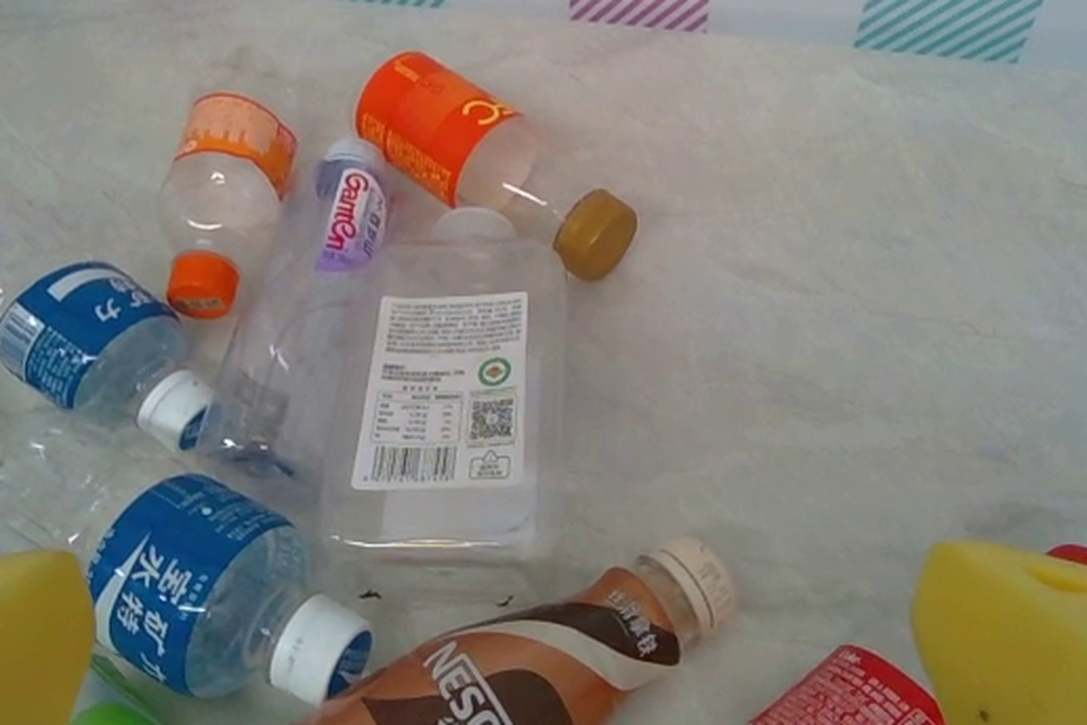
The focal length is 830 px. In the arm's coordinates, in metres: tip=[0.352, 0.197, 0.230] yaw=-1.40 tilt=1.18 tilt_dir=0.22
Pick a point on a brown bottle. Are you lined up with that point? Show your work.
Brown bottle: at (507, 696)
Where the gripper would land, going straight down: below the image
Offset right in the image ≈ -0.014 m
Offset up in the image ≈ 0.031 m
Image right, in the arm's axes = (cos(yaw), sin(yaw)) = (cos(-1.40), sin(-1.40)) = (0.170, -0.985)
Image up, in the arm's axes = (-sin(yaw), cos(yaw)) = (0.985, 0.170)
Move = offset right × image right + offset up × image up = -0.014 × (0.170, -0.985) + 0.031 × (0.985, 0.170) = (0.028, 0.019) m
Target = tip + move = (0.352, 0.197) + (0.028, 0.019) = (0.380, 0.216) m
Length of the move = √(0.028² + 0.019²) = 0.034 m
Lined up (within 0.02 m)? 0.034 ≥ 0.02, so no
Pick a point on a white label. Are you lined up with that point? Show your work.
White label: at (442, 423)
Where the gripper would land, going straight down: below the image
Offset right in the image ≈ -0.037 m
Offset up in the image ≈ 0.123 m
Image right, in the arm's axes = (cos(yaw), sin(yaw)) = (cos(-1.40), sin(-1.40)) = (0.170, -0.985)
Image up, in the arm's axes = (-sin(yaw), cos(yaw)) = (0.985, 0.170)
Move = offset right × image right + offset up × image up = -0.037 × (0.170, -0.985) + 0.123 × (0.985, 0.170) = (0.115, 0.057) m
Target = tip + move = (0.352, 0.197) + (0.115, 0.057) = (0.467, 0.254) m
Length of the move = √(0.115² + 0.057²) = 0.128 m
Lined up (within 0.02 m)? 0.128 ≥ 0.02, so no
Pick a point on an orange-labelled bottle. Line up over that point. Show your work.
Orange-labelled bottle: at (442, 129)
Where the gripper would land, going straight down: below the image
Offset right in the image ≈ -0.040 m
Offset up in the image ≈ 0.279 m
Image right, in the arm's axes = (cos(yaw), sin(yaw)) = (cos(-1.40), sin(-1.40)) = (0.170, -0.985)
Image up, in the arm's axes = (-sin(yaw), cos(yaw)) = (0.985, 0.170)
Move = offset right × image right + offset up × image up = -0.040 × (0.170, -0.985) + 0.279 × (0.985, 0.170) = (0.268, 0.087) m
Target = tip + move = (0.352, 0.197) + (0.268, 0.087) = (0.620, 0.284) m
Length of the move = √(0.268² + 0.087²) = 0.282 m
Already lined up (within 0.02 m)? 0.282 ≥ 0.02, so no
